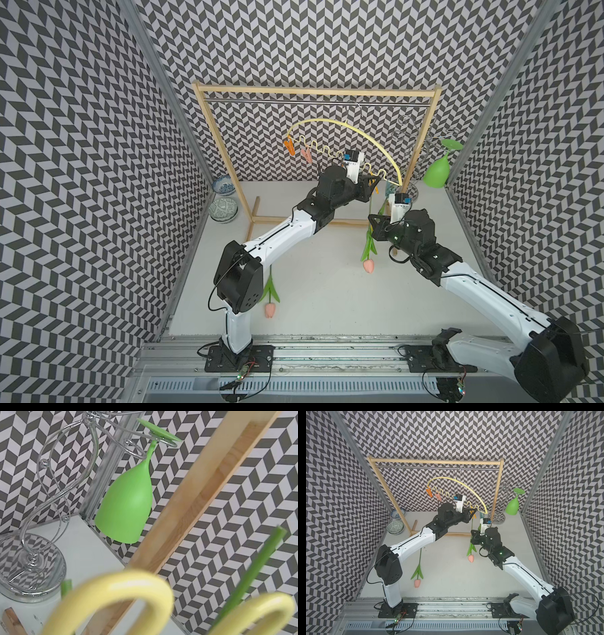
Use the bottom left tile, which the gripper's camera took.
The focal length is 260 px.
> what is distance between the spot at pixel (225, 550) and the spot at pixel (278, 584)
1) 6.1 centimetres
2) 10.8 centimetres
2)
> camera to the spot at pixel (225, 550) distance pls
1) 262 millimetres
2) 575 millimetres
2)
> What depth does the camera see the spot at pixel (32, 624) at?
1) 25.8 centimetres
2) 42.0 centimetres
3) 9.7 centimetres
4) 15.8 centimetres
2)
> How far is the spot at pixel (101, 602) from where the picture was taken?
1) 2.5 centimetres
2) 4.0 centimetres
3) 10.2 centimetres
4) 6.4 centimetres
4)
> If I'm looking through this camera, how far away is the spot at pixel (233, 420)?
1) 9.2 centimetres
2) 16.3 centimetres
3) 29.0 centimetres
2)
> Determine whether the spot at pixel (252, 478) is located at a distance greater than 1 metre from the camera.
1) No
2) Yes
1)
